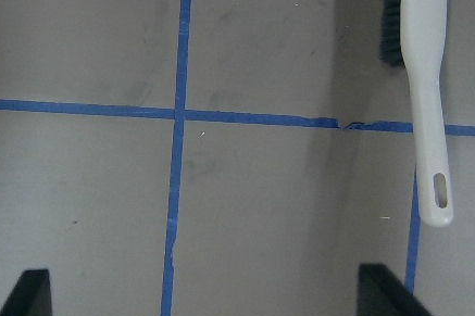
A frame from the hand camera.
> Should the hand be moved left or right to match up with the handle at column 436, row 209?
Right.
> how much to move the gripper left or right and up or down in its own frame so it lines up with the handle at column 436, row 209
Right by 20.5 cm; down by 5.5 cm.
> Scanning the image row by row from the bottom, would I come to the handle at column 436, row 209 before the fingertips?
No.
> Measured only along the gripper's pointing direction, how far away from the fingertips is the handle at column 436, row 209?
23.7 cm.
